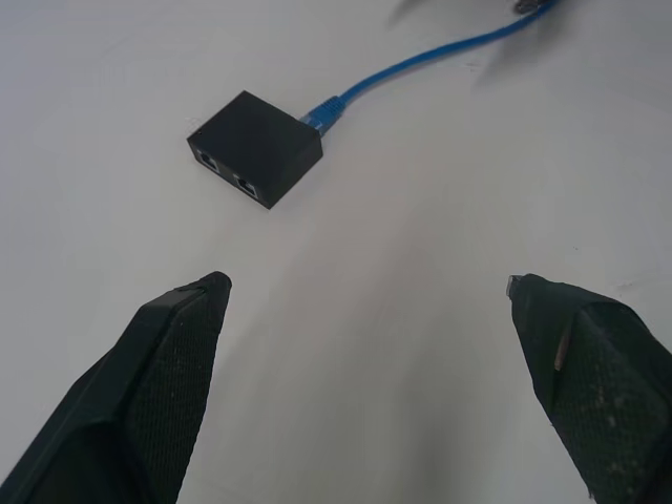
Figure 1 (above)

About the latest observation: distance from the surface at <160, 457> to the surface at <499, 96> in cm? Around 23.7 centimeters.
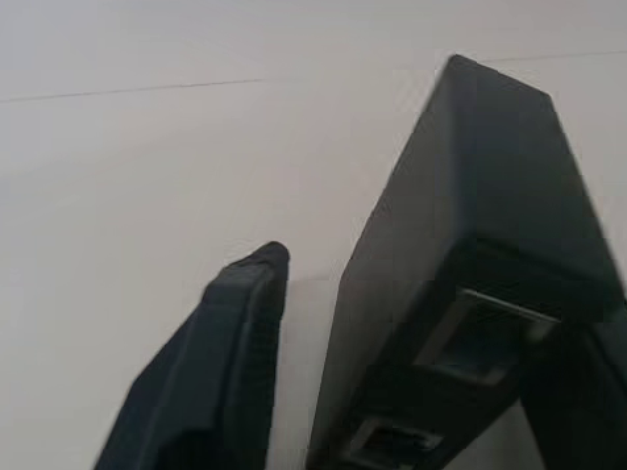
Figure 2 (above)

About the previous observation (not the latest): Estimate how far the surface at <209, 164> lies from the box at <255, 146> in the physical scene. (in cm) Around 2.8 centimeters.
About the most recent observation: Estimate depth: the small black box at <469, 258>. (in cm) Around 5.6 centimeters.
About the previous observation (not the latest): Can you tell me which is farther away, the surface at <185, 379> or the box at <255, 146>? The box at <255, 146>.
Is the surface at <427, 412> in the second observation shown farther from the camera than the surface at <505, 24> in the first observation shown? No.
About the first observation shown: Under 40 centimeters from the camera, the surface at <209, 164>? Yes.
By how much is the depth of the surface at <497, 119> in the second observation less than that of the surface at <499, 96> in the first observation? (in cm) 15.4 centimeters.
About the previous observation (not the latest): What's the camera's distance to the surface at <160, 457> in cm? Around 6.5 centimeters.
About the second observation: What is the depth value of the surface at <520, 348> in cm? Around 6.3 centimeters.
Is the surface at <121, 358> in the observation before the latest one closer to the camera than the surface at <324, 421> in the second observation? Yes.
